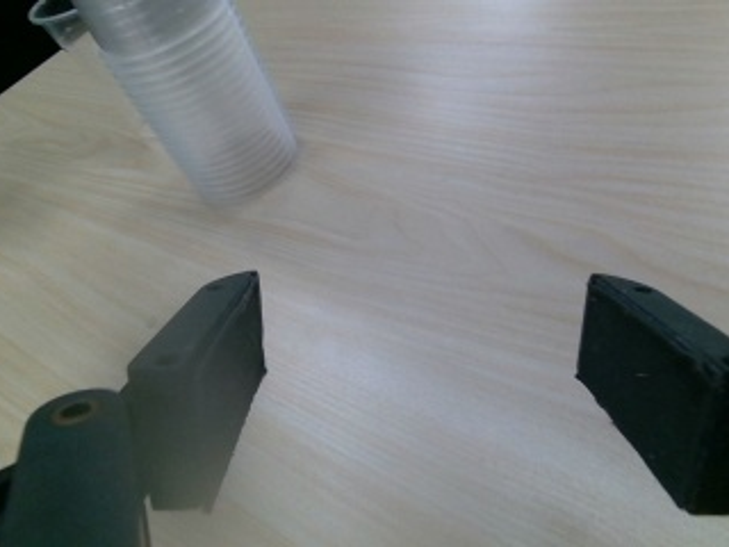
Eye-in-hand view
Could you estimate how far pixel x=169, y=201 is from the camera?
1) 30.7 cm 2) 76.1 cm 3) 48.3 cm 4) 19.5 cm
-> 1)
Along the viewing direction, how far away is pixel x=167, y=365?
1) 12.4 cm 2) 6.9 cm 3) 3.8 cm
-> 2)
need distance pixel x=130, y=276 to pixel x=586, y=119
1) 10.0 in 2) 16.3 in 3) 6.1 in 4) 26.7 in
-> 1)
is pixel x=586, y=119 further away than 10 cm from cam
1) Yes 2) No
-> 1)
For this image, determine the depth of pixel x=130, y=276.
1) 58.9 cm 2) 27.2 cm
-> 2)
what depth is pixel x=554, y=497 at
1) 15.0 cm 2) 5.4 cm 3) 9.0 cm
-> 1)
